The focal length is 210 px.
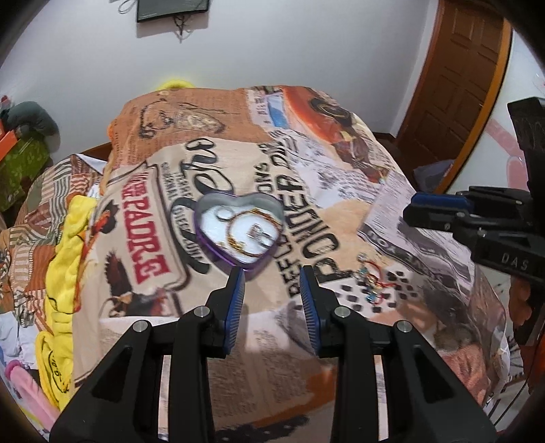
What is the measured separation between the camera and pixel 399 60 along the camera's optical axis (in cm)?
120.9

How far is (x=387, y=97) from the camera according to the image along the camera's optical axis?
153.2 cm

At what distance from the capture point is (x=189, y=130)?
0.42 metres

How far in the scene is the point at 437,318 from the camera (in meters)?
0.14

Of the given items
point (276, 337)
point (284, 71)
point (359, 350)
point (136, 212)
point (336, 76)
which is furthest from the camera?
point (336, 76)

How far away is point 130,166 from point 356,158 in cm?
55.8

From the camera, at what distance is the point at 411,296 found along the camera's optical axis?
170 mm

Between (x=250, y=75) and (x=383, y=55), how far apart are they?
3.826 feet

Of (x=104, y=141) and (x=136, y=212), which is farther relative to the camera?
(x=104, y=141)

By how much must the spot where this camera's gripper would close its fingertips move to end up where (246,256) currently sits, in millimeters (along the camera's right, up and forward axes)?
(-25, 0, 69)

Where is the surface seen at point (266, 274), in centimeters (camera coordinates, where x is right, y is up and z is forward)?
(-0.7, -5.6, 21.1)

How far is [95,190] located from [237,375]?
1.841 feet

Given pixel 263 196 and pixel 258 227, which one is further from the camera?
pixel 263 196

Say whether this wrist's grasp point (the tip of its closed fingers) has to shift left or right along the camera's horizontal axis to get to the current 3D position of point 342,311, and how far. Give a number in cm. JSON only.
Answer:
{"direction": "right", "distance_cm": 2.8}

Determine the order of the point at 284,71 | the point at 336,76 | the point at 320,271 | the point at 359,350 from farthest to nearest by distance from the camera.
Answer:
the point at 336,76, the point at 284,71, the point at 320,271, the point at 359,350

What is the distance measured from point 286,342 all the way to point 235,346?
0.04 meters

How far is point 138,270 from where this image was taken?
0.17 meters

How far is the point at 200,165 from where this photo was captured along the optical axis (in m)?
0.32

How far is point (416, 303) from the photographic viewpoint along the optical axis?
0.16 m

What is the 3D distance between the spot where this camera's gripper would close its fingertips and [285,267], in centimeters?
8.6

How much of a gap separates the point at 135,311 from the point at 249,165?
0.812 feet

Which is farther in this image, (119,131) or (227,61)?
(227,61)

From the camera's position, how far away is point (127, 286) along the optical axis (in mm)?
161

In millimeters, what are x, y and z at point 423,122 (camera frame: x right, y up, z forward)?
(1438, 928, 1458)

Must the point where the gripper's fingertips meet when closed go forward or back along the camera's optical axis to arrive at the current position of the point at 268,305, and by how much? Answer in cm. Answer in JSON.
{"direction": "forward", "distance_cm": 5.1}

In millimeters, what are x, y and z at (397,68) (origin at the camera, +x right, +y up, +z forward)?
(1142, 1387, 1284)

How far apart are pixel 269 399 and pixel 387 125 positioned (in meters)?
2.40
